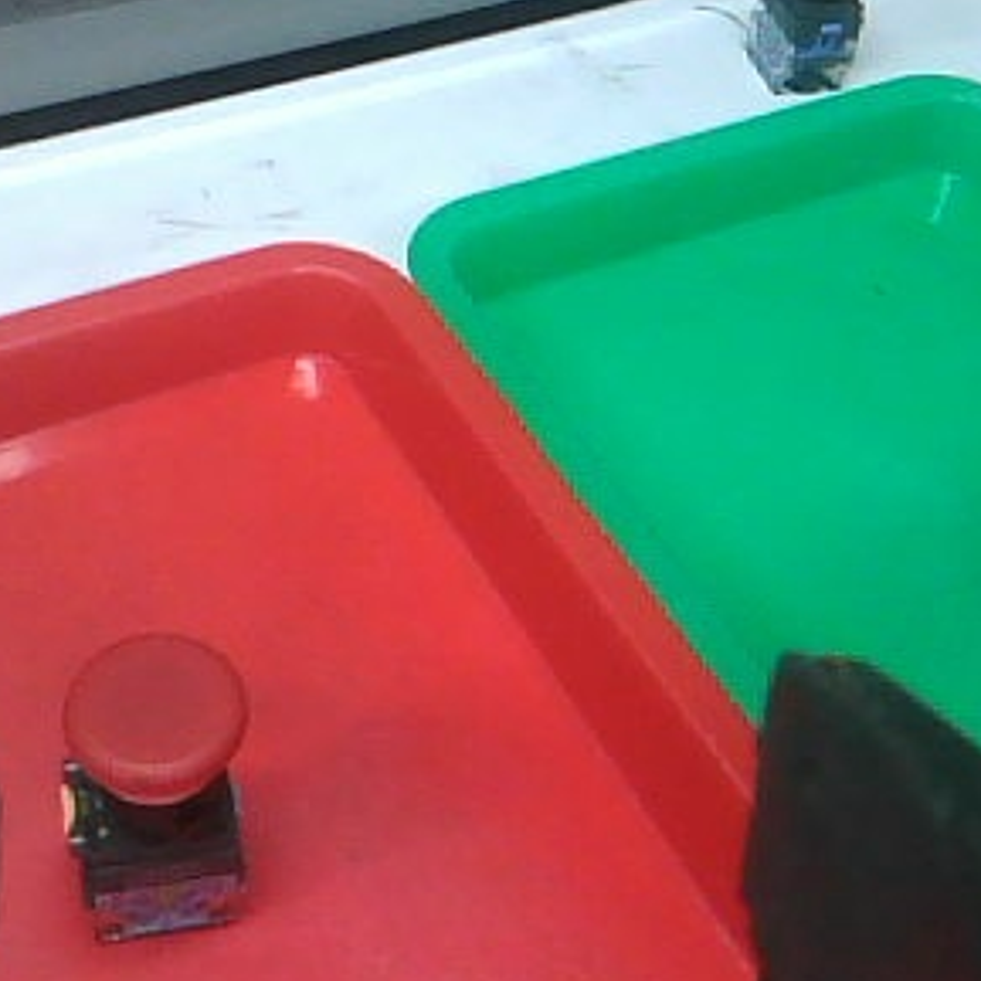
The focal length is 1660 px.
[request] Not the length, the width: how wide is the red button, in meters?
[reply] Roughly 0.037 metres
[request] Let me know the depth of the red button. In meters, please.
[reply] Roughly 0.347 metres
